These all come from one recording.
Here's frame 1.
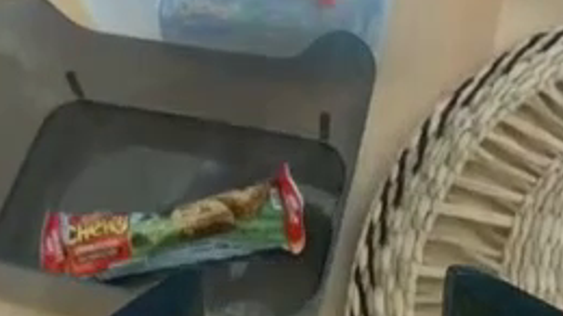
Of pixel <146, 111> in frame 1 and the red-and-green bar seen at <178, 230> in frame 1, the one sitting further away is pixel <146, 111> in frame 1.
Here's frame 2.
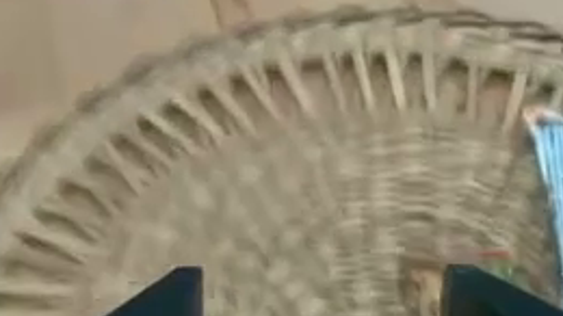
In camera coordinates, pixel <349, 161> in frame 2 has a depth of 306mm.
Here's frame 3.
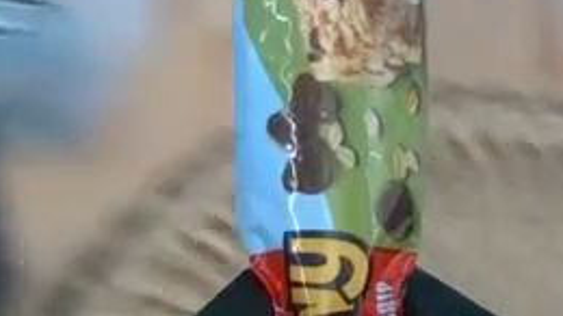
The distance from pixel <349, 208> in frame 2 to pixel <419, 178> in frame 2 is 32mm.
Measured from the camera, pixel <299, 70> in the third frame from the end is 339mm away.
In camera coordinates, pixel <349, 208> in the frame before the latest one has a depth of 292mm.
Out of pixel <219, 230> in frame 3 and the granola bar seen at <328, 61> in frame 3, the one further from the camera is pixel <219, 230> in frame 3.
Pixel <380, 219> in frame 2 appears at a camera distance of 288mm.
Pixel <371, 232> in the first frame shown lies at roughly 343mm from the camera.
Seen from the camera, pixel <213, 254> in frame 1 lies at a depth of 336mm.
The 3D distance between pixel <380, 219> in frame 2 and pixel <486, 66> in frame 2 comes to 94mm.
